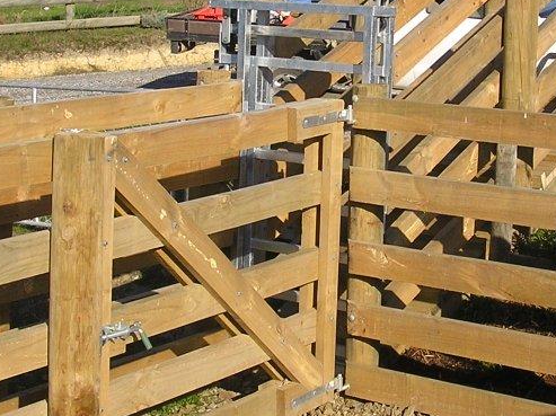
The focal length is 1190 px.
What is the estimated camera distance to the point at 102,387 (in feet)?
15.0

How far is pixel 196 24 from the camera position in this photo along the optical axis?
2104 centimetres

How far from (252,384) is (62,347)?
2.20 metres

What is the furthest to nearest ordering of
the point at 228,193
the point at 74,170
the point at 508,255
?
the point at 508,255 > the point at 228,193 > the point at 74,170

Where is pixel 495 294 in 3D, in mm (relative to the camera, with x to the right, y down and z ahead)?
(1016, 406, 5550)

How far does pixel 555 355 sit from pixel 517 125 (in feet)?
3.48

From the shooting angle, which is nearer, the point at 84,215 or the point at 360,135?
the point at 84,215

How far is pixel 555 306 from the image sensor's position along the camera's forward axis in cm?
533

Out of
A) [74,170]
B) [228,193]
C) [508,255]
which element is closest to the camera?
[74,170]

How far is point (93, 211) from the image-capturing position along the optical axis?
436 centimetres

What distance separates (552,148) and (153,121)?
1922 millimetres

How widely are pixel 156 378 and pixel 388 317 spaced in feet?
4.68

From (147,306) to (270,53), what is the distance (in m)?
2.19

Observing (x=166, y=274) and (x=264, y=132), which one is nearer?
(x=264, y=132)

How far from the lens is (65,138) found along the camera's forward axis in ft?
14.0

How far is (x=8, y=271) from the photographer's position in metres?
4.27

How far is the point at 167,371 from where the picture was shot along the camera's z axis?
16.6 ft

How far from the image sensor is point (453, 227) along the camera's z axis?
6.87 meters

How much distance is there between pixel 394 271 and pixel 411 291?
621 millimetres

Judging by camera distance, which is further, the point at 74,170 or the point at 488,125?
the point at 488,125

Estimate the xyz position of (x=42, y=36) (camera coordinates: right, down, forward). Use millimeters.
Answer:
(-4512, -3292, 23075)

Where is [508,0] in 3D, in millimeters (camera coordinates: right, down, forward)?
(1283, -1157, 6558)

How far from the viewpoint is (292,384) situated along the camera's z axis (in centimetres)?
586
